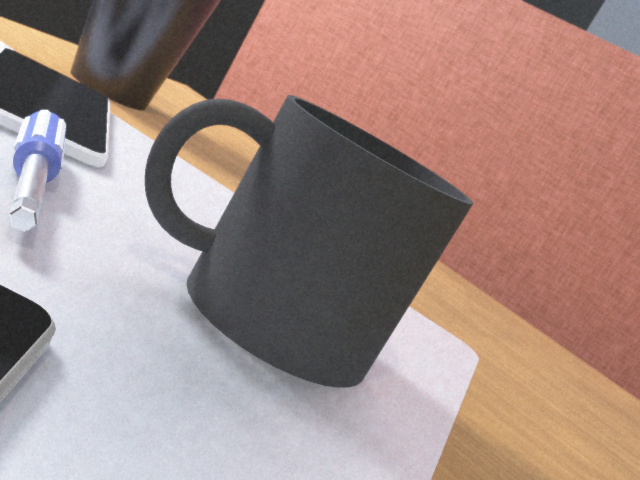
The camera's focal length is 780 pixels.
Operator: What is the Euclidean distance between the phone at pixel (60,98) and the mug at pixel (309,237) in inches? Leave out the unit.
Robot: 9.3
Operator: Check whether the mug at pixel (309,237) lies at a greater depth than the phone at pixel (60,98).
Robot: no
Operator: Let me know the depth of the screwdriver at pixel (36,163). Measure in inches. Leave out the unit.
Robot: 11.9
